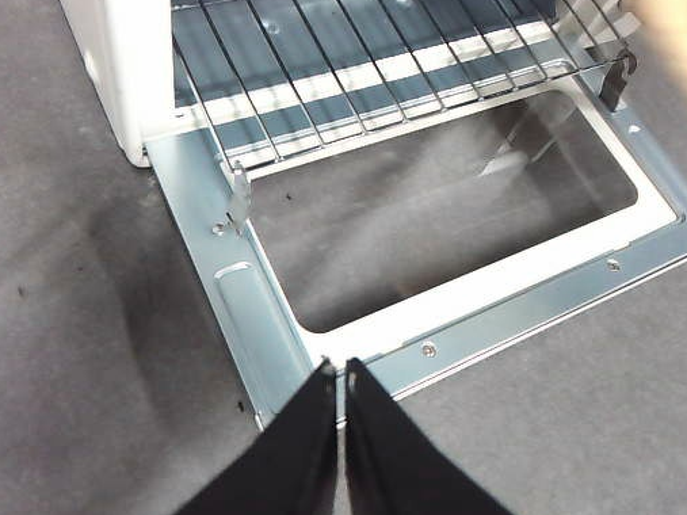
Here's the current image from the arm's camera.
Straight-line range from the fingertips to the rack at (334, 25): 0.32 metres.
